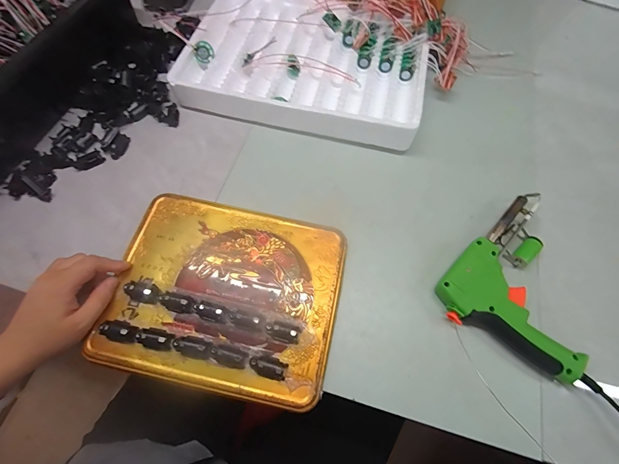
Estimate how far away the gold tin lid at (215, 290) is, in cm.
32.9
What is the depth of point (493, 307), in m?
0.333
